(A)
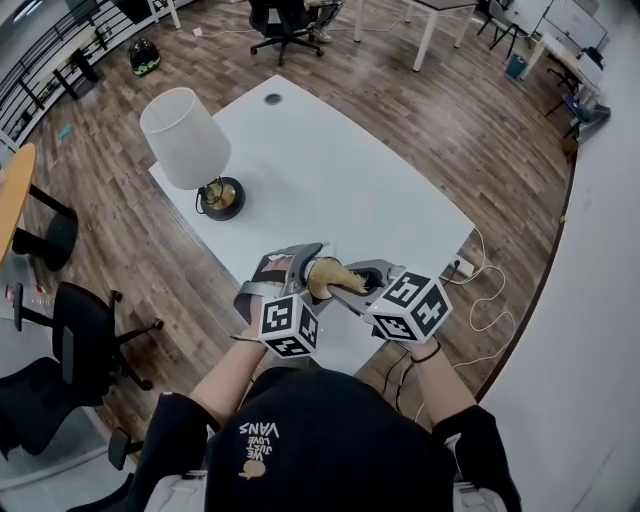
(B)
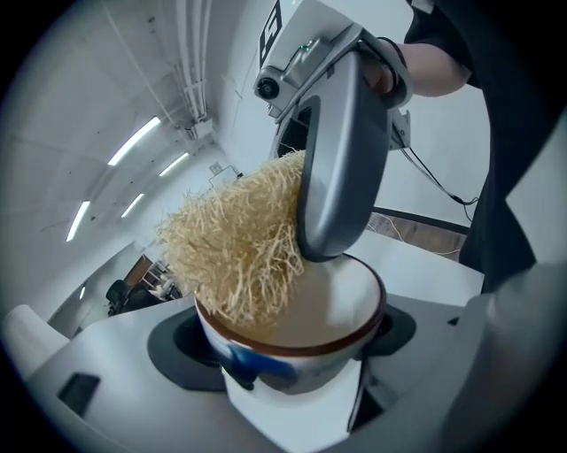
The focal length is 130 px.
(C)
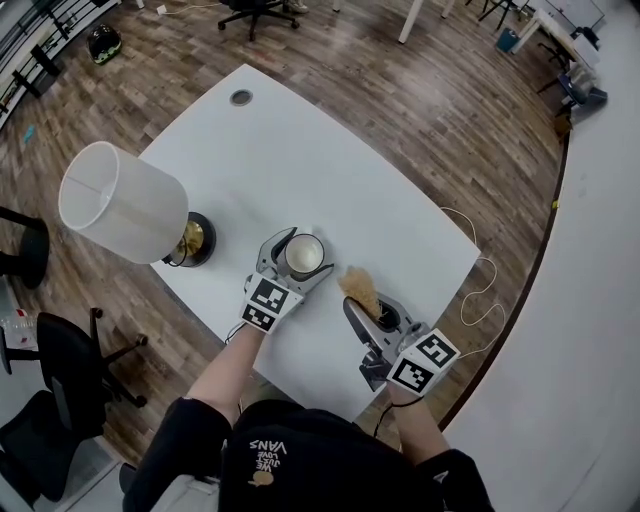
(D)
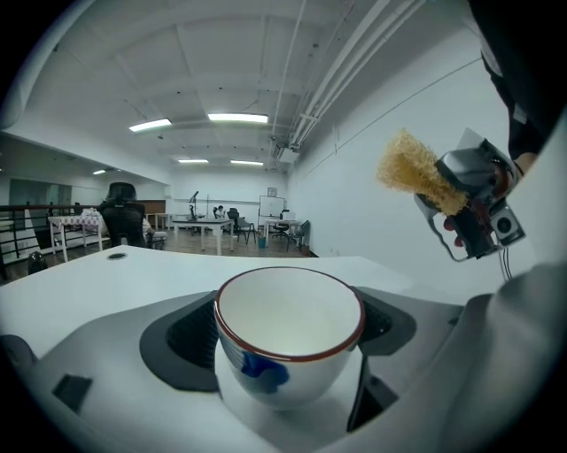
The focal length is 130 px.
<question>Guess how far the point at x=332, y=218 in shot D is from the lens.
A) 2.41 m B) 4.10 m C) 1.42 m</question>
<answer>A</answer>
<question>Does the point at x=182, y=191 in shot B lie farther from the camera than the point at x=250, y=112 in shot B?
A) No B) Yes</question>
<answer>B</answer>
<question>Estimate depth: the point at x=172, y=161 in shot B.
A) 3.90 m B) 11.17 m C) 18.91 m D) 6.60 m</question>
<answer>A</answer>
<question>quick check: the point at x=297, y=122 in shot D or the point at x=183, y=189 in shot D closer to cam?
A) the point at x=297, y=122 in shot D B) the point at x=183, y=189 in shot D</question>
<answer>A</answer>
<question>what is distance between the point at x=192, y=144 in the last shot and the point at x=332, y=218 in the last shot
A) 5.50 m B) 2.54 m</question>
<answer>A</answer>
